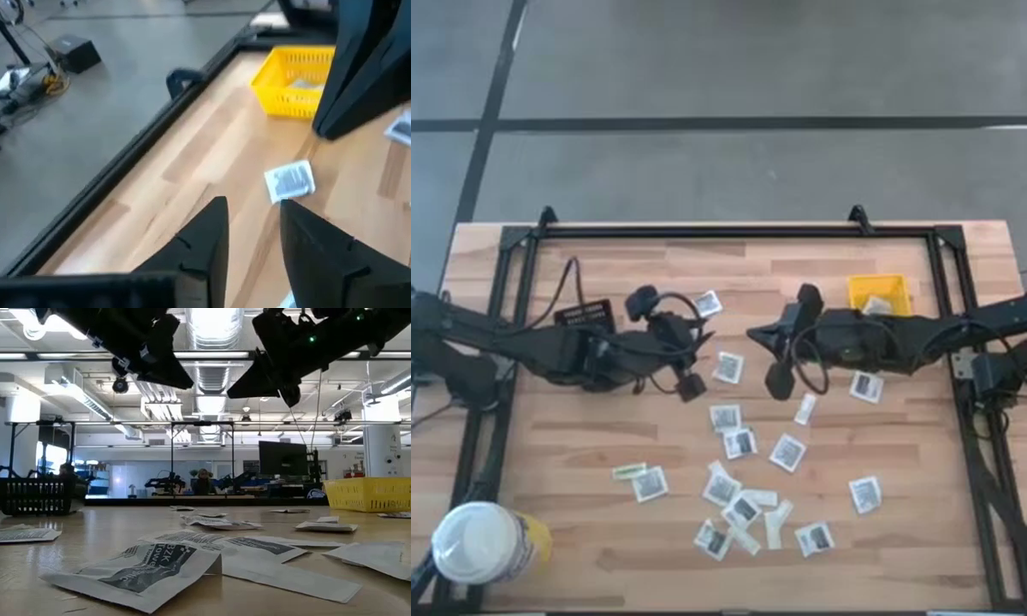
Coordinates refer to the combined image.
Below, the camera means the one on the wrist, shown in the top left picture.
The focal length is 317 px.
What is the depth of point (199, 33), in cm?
296.4
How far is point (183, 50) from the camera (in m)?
2.803
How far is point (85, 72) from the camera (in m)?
2.927
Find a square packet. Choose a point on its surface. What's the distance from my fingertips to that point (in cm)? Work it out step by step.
Where the fingertips would meet: pixel (257, 211), depth ~ 11.0 cm
Square packet: pixel (289, 181), depth ~ 37.3 cm
Ahead = object depth - fingertip depth = 37.3 - 11.0 = 26.3 cm
Right of the fingertips ~ 6.2 cm
Down from the fingertips ~ 1.0 cm
Total distance = sqrt(ahead**2 + right**2 + down**2) = sqrt(26.3**2 + 6.2**2 + 1.0**2) = 27.0 cm
